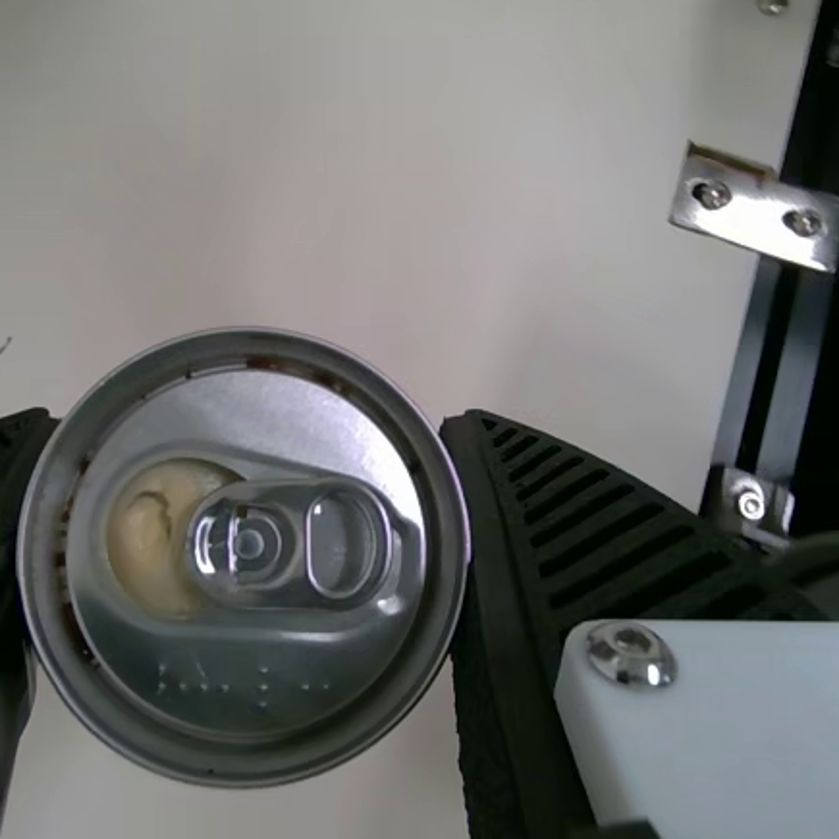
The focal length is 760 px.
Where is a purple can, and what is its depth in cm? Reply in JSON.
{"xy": [242, 697], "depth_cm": 9.5}
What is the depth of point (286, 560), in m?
0.097
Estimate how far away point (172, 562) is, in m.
0.099
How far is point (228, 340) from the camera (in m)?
0.108
